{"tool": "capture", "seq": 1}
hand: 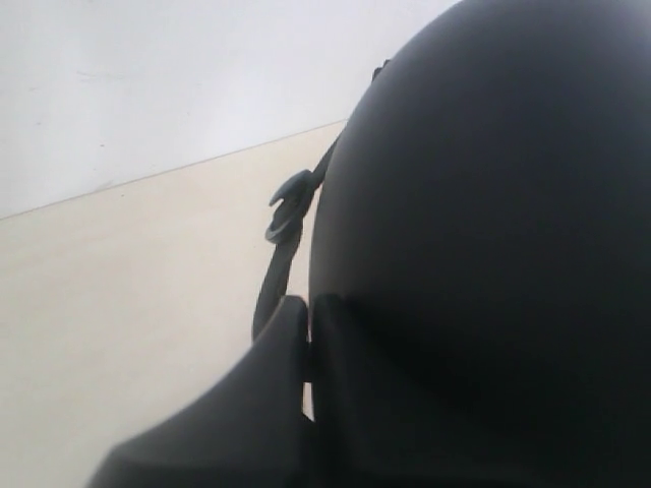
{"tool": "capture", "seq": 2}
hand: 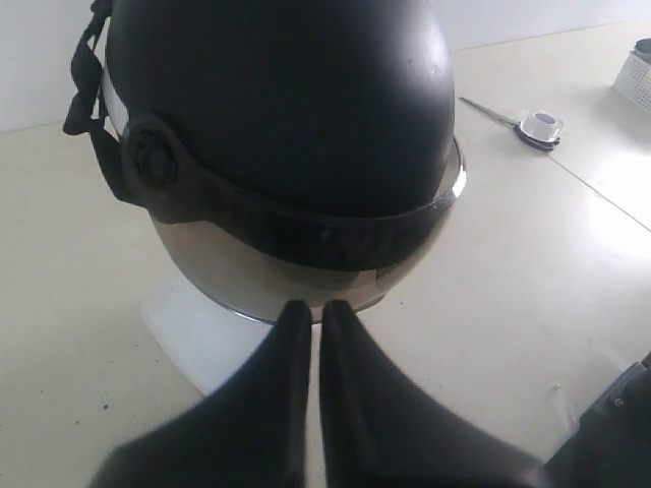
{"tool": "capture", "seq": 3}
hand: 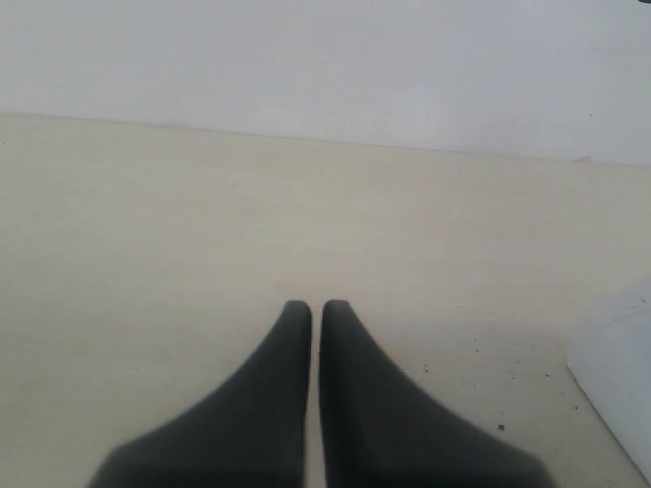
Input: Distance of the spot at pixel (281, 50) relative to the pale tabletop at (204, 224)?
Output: approx. 26.1 centimetres
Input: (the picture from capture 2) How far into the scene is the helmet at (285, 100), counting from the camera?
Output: approx. 24.1 centimetres
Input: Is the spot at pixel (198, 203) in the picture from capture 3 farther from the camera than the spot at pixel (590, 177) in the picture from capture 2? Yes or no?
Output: no
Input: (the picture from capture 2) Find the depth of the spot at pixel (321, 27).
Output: approx. 24.1 centimetres
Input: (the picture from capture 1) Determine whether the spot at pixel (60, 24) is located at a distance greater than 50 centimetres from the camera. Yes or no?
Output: no
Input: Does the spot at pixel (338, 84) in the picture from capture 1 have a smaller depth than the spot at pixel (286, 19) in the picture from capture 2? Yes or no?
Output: no
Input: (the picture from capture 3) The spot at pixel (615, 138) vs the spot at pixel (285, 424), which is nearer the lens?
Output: the spot at pixel (285, 424)
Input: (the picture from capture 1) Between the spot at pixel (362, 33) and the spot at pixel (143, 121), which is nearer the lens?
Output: the spot at pixel (143, 121)
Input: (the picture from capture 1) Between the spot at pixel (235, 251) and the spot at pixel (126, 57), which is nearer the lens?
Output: the spot at pixel (126, 57)
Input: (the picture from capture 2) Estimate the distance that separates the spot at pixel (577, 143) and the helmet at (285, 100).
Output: approx. 92.2 centimetres
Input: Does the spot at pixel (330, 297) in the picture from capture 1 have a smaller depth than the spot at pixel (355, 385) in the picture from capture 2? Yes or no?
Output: no
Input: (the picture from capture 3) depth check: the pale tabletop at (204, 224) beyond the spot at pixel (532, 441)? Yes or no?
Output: yes
